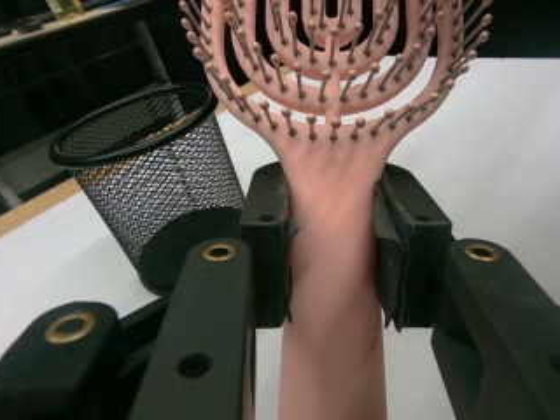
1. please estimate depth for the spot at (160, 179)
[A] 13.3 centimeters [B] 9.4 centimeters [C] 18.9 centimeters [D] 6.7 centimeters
[C] 18.9 centimeters
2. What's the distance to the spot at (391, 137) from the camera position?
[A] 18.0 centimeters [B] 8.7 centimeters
[B] 8.7 centimeters
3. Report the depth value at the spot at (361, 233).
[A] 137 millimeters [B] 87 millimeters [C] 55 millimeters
[B] 87 millimeters
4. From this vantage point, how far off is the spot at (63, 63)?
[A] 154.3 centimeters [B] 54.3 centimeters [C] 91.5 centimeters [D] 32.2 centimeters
[A] 154.3 centimeters
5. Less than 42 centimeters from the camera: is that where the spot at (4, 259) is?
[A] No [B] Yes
[B] Yes
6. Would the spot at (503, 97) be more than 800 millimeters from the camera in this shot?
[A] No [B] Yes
[A] No
